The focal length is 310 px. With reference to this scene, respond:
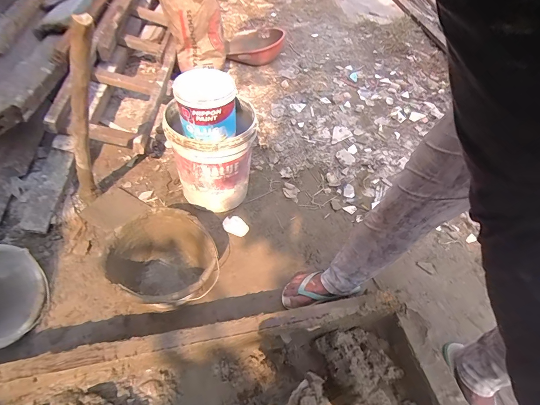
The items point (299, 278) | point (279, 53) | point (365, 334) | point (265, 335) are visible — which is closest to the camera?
point (265, 335)

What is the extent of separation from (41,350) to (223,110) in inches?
33.10

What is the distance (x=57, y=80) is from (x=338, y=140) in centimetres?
130.6

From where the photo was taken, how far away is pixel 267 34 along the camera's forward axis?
2276 millimetres

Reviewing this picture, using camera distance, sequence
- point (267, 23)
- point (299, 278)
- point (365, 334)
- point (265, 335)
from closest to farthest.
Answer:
point (265, 335)
point (365, 334)
point (299, 278)
point (267, 23)

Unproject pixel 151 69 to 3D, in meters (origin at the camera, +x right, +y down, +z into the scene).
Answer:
(-0.696, -0.780, 1.810)

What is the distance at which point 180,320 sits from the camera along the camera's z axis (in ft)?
3.059

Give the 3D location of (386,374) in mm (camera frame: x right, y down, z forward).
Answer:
(311, 458, 821)

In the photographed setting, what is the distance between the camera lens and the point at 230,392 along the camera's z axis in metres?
0.855

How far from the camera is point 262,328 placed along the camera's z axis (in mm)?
806

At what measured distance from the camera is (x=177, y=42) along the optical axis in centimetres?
164.9

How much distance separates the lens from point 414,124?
5.544ft

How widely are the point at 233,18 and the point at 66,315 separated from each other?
239.1 cm

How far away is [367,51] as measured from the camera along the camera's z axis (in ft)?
7.245

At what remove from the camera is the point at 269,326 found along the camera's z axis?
0.809 meters

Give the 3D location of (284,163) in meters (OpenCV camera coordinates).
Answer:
(0.070, -0.184, 1.437)

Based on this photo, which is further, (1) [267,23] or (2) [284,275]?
(1) [267,23]

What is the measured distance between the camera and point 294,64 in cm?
203.0

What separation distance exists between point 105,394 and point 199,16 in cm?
160.0

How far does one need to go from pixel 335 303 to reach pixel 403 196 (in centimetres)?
38.8

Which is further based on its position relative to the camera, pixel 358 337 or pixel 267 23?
pixel 267 23

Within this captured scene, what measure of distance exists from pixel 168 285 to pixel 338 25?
7.794 feet

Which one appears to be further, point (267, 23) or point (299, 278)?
point (267, 23)
